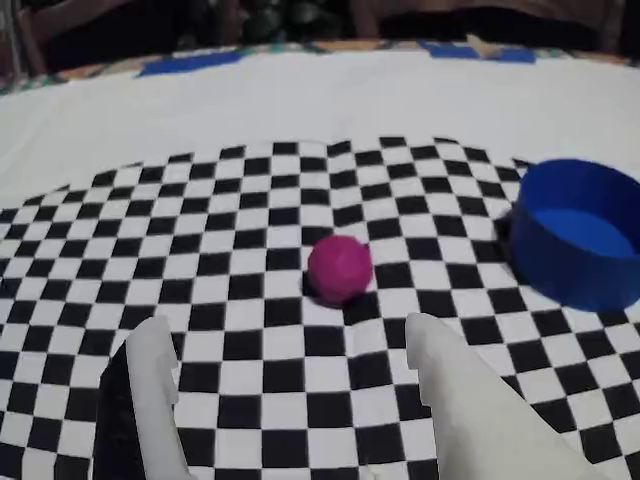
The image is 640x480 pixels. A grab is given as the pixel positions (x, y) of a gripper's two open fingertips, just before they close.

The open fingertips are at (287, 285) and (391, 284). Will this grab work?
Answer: Yes

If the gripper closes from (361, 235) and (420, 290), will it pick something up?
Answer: No

